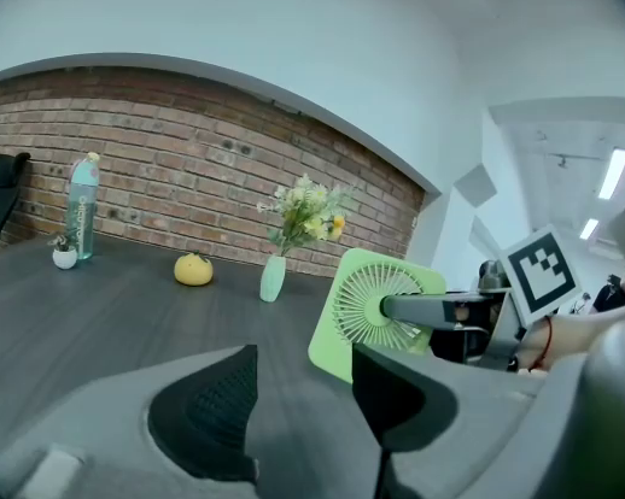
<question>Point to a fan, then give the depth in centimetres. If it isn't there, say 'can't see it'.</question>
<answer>x=372, y=306, 20.4cm</answer>
